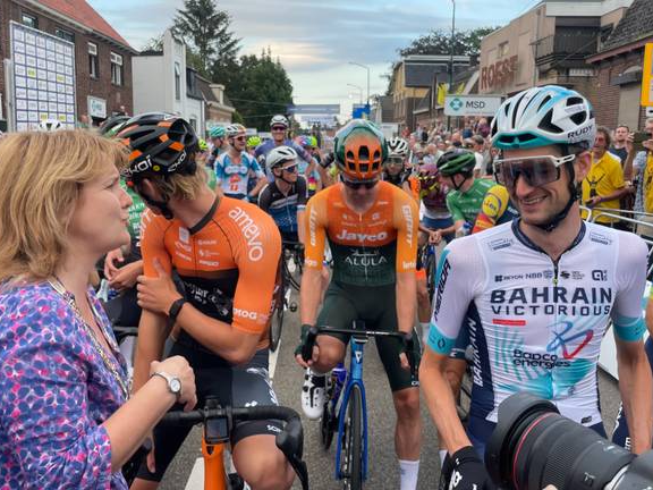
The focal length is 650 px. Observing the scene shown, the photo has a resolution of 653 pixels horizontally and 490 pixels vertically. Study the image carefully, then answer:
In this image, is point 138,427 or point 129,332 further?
point 129,332

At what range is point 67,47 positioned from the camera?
1850 centimetres

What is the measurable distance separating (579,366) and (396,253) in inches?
83.2

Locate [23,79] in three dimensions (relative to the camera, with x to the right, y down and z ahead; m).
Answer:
(-7.17, -3.90, 15.49)

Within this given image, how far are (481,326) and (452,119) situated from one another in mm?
43410

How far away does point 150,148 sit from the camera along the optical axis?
2780 millimetres

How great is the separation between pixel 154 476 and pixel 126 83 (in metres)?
38.4

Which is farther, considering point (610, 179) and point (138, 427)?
point (610, 179)

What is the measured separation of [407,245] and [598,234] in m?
1.81

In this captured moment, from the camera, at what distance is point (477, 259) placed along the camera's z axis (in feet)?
7.62

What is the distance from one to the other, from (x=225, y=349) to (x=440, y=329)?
94cm

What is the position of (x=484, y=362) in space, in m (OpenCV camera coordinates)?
(0.58, 0.43, 2.39)

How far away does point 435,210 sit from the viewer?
8.83 m

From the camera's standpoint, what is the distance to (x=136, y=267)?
3961 millimetres

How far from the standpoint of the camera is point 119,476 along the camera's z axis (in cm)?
186

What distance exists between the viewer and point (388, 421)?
5.20 meters

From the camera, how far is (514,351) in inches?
90.9

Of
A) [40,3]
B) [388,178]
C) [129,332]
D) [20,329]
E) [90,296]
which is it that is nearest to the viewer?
[20,329]

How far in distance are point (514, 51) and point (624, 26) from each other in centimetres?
1884

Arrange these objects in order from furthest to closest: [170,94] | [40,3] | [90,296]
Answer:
[170,94] → [40,3] → [90,296]

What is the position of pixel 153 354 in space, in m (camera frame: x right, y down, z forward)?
(-0.81, 0.51, 3.06)

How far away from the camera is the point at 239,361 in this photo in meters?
2.83

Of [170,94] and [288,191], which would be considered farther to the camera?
[170,94]
